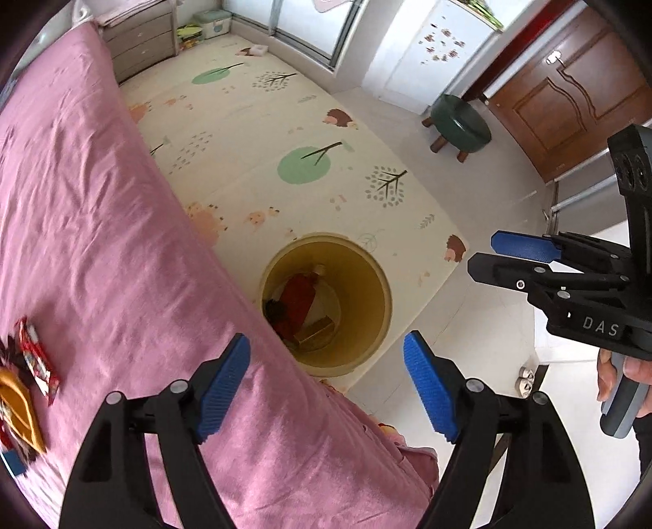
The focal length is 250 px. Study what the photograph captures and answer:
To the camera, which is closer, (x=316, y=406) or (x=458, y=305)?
(x=316, y=406)

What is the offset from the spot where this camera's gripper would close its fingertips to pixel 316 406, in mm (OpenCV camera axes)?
(-11, 96, 89)

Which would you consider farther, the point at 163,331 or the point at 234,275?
the point at 234,275

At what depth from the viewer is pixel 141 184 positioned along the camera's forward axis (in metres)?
0.218

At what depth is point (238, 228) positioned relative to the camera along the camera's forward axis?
73.0 cm

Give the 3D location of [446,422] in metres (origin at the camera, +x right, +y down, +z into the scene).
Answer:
(0.039, 0.049, 0.064)

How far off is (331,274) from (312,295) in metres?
0.082

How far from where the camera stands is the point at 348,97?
101.8 centimetres

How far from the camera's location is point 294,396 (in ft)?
0.691

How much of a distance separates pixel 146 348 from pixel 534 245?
0.328 meters

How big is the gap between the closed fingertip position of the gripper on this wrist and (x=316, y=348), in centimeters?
58.1

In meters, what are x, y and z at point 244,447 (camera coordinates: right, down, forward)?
(-0.074, 0.156, 0.173)

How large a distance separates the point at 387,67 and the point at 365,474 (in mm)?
1394

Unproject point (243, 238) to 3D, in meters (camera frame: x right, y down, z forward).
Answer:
(-0.254, -0.101, 0.727)

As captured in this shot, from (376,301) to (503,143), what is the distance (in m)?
1.837

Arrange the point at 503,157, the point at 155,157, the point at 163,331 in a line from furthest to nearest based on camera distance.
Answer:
the point at 503,157
the point at 155,157
the point at 163,331

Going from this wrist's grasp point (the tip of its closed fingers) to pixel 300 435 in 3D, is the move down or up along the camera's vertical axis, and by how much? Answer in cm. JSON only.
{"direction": "down", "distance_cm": 11.2}

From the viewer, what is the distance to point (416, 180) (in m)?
0.964

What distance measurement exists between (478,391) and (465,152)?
129.0cm

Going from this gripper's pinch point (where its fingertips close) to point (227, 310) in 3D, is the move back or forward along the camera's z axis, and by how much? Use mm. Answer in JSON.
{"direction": "forward", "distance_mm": 90}

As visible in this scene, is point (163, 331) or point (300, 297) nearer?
point (163, 331)

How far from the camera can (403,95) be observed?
3.302ft

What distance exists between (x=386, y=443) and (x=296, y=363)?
0.196 metres

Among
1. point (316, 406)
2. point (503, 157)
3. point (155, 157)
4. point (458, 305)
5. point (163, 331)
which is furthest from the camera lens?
point (503, 157)

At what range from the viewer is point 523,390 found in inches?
34.79

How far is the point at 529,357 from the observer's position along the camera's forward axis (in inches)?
38.99

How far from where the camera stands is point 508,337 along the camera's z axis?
0.965 m
